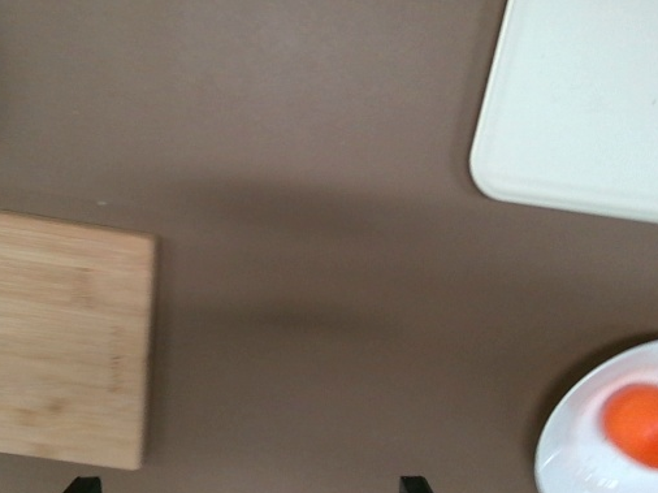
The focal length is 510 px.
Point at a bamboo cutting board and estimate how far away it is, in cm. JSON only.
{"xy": [24, 311], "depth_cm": 44.0}
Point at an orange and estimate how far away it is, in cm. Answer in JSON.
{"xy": [648, 420], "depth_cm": 43.0}
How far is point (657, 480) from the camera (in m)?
0.499
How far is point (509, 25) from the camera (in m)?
0.372
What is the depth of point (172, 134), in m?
0.401
